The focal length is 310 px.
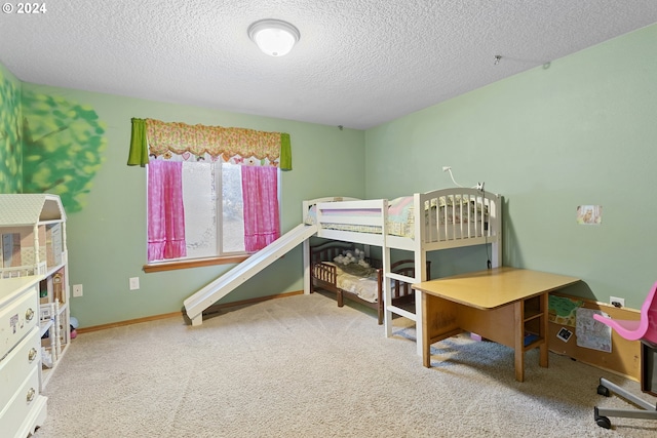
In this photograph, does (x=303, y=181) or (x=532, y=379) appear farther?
(x=303, y=181)

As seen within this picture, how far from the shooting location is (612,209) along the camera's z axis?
7.07 ft

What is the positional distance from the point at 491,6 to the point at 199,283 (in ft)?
11.3

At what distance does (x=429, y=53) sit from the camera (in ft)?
7.47

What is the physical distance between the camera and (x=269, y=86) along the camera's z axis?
2838mm

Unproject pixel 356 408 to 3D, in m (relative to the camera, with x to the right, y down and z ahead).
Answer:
(0.16, 1.06, 1.75)

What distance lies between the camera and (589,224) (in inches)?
89.4

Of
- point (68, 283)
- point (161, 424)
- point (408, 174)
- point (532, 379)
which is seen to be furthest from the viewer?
point (408, 174)

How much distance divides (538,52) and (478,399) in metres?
2.40

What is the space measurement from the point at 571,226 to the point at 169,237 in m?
3.61

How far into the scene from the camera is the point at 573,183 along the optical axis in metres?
2.35

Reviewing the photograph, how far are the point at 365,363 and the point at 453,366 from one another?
61cm

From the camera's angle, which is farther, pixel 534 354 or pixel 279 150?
pixel 279 150

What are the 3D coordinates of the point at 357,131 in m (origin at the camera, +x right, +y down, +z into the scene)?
(0.41, -1.24, 4.45)

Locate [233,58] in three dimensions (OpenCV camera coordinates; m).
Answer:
(-0.70, -1.18, 2.31)

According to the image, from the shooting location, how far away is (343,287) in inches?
135

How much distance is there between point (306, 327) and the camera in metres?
2.94

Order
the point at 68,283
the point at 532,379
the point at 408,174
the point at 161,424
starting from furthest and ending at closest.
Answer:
the point at 408,174 > the point at 68,283 > the point at 532,379 > the point at 161,424

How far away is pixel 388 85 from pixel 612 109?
163 centimetres

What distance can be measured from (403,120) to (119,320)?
3.76m

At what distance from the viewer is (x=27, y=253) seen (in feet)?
6.61

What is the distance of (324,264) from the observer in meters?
3.79

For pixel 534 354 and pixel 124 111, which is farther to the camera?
pixel 124 111
